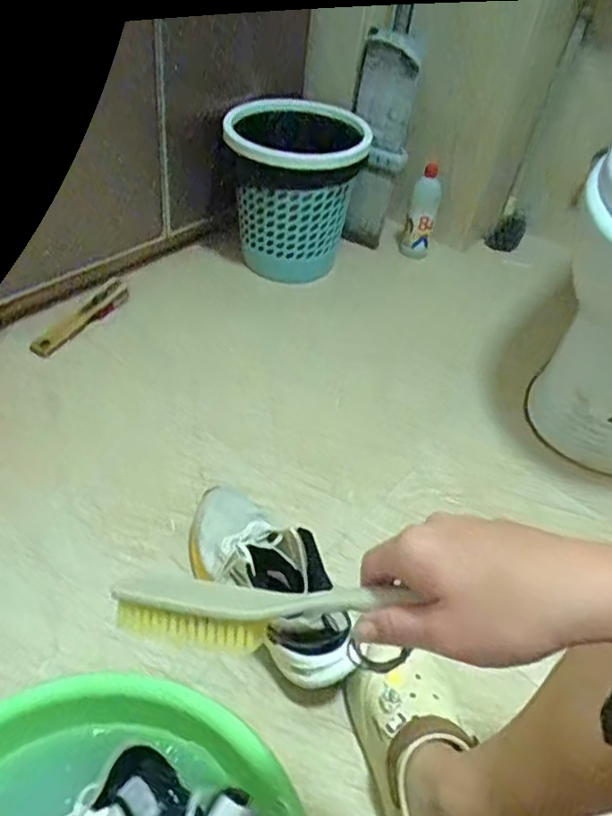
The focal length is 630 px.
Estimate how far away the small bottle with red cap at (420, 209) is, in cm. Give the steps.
Endpoints: (435, 163), (408, 257)
True size ≈ 20.8 cm
Size in pixels = √((435 − 408)² + (257 − 163)²) = 98 px
Distance = focal length × true size / size in pixels = 630 × 20.8 / 98 = 133.7 cm
